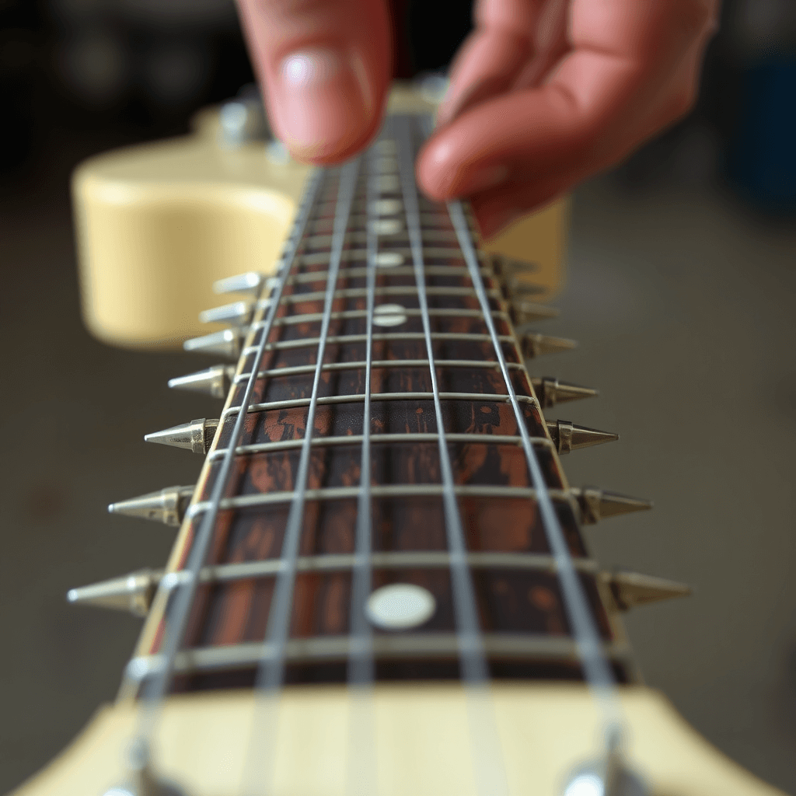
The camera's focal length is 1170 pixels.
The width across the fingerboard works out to 52 mm.
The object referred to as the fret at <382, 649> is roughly 59 mm long.
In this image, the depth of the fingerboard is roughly 177 mm.
